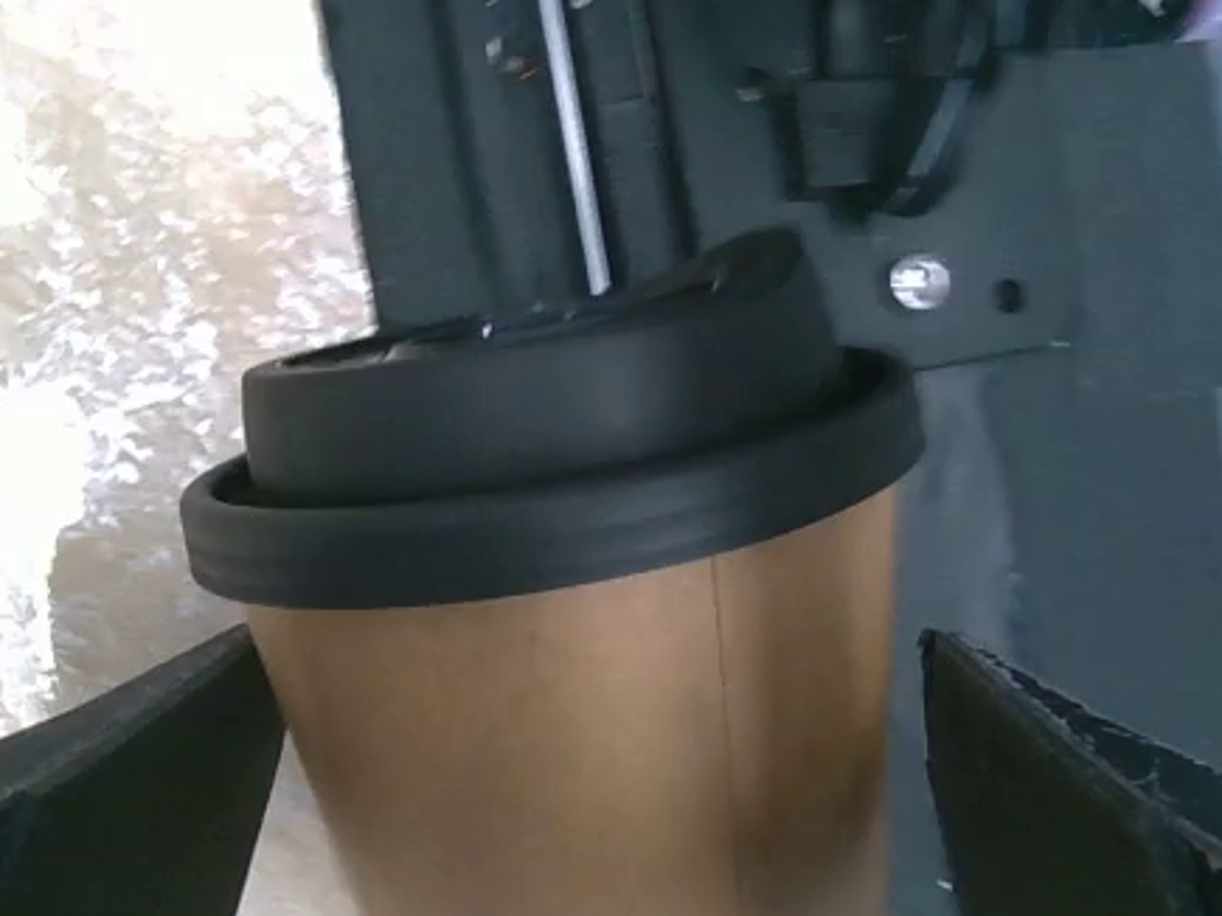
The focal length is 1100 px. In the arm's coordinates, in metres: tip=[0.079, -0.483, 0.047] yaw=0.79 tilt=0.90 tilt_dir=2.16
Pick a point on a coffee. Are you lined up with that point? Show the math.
Coffee: at (588, 827)
Where the gripper would land if lowered vertically: (600, 650)
Error right in the image ≈ -0.010 m
Error up in the image ≈ -0.011 m
Image right, in the arm's axes = (cos(yaw), sin(yaw)) = (cos(0.79), sin(0.79)) = (0.704, 0.710)
Image up, in the arm's axes = (-sin(yaw), cos(yaw)) = (-0.710, 0.704)
Move = error right × image right + error up × image up = -0.010 × (0.704, 0.710) + (-0.011) × (-0.710, 0.704) = (0.001, -0.015) m
Goal = tip + move = (0.079, -0.483) + (0.001, -0.015) = (0.080, -0.498) m
Length of the move = √(0.001² + (-0.015)²) = 0.015 m
Lined up (within 0.02 m)? 0.015 < 0.02, so yes
